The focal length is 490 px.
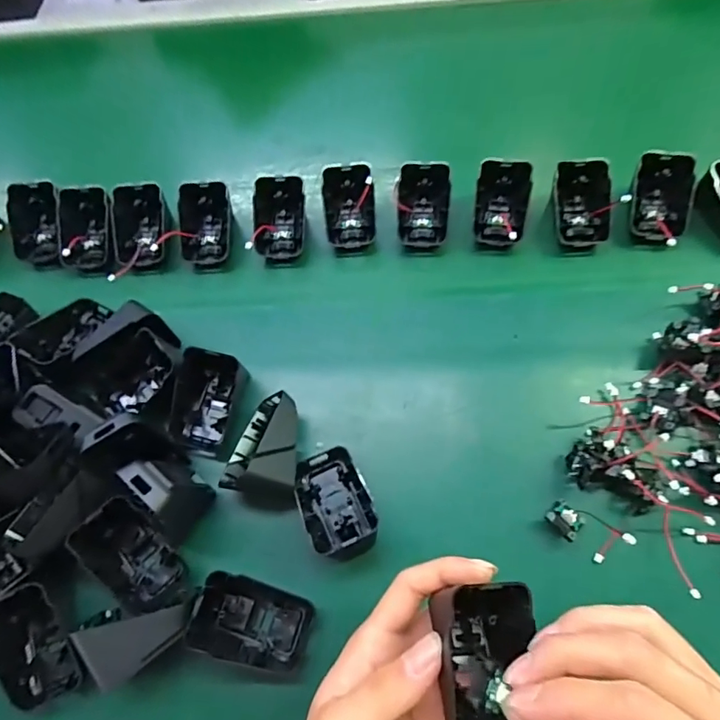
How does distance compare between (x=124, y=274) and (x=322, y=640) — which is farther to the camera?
(x=124, y=274)

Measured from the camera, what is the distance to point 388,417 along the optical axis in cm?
35.5

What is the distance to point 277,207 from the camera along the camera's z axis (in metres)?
0.420

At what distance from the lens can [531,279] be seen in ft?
1.302

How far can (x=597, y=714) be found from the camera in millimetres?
179

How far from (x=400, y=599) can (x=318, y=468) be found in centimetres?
11.0

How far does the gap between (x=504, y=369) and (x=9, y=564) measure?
364 millimetres

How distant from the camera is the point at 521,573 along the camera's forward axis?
12.36 inches

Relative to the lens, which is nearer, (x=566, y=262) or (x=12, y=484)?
(x=12, y=484)

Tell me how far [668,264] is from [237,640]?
1.410 feet

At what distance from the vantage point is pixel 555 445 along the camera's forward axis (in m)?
0.335

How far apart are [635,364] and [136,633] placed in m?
0.371

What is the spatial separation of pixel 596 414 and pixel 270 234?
0.294m

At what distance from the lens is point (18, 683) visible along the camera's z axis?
0.941ft

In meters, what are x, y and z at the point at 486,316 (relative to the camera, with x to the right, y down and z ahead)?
(0.099, -0.034, 0.380)

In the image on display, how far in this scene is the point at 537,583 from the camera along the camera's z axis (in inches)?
12.18

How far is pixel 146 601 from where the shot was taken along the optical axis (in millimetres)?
311

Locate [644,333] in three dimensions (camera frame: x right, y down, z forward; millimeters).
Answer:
(213, -20, 364)

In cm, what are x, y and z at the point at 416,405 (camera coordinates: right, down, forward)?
(4.1, 3.3, 35.6)

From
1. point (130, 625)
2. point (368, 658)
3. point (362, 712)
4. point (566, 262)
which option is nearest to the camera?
point (362, 712)

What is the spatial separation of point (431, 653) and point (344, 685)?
0.164 ft

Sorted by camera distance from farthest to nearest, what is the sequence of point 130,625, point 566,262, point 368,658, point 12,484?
point 566,262 > point 12,484 > point 130,625 > point 368,658

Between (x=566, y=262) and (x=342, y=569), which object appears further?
(x=566, y=262)
